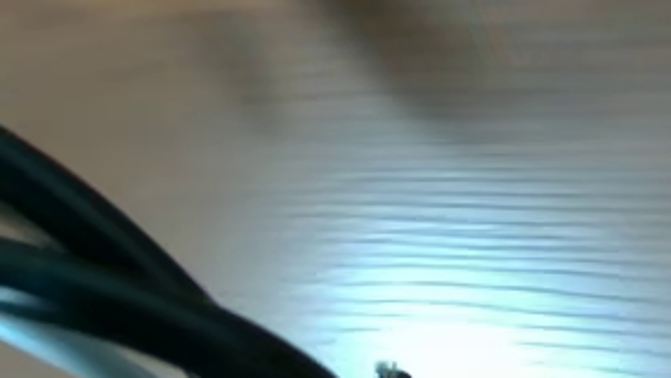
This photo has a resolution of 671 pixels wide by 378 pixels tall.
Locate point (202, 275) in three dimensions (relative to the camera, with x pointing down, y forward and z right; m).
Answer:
(0.029, 0.254, -0.045)

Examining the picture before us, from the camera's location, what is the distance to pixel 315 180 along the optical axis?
0.760 ft

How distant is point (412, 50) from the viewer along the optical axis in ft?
0.696

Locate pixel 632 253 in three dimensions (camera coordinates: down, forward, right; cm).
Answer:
(1.7, 20.6, 7.8)

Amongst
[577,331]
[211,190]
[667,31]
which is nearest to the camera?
[667,31]

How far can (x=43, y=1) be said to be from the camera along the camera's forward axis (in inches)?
9.80

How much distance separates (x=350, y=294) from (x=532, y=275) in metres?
0.055

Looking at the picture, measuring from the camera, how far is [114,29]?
0.796ft

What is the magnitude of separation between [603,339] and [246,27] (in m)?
0.135

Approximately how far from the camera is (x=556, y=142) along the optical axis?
20.5 centimetres

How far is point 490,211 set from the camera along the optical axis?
216 mm

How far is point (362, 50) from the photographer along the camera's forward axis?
0.711 ft

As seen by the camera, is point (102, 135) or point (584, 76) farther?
point (102, 135)

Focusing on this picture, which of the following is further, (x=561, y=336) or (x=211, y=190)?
(x=211, y=190)

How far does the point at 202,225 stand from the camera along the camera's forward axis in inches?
9.81

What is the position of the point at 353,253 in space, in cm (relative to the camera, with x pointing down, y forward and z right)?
(2.0, 23.3, 0.5)

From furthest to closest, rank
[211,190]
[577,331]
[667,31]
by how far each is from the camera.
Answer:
[211,190], [577,331], [667,31]

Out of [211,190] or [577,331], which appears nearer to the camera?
[577,331]

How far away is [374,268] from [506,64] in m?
0.071

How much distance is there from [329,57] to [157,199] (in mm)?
78

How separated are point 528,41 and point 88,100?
14.2cm

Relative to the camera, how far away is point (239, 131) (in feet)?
0.775

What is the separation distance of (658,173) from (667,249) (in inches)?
0.81
